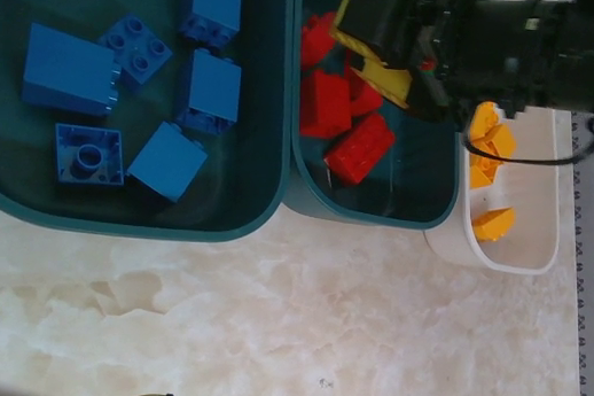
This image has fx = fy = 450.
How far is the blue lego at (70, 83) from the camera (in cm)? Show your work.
Physical size ~ 3.8 cm
Edges: (65, 109), (79, 38)
Size in the image = sqrt((79 - 65)**2 + (109 - 38)**2) = 72 px
Distance from the camera = focal length * physical size / size in the image = 450 * 3.8 / 72 = 23.8 cm
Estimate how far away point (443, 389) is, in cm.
44.6
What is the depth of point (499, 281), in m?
0.52
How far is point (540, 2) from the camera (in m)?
0.24
